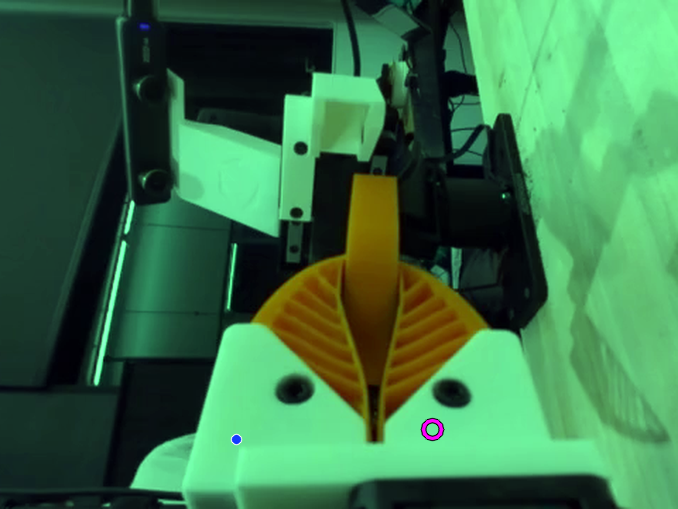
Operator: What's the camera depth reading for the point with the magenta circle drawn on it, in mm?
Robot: 120 millimeters.
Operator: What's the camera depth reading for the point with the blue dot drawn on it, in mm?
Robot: 117 millimeters.
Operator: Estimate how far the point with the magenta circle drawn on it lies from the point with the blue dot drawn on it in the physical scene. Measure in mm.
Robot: 45 millimeters.
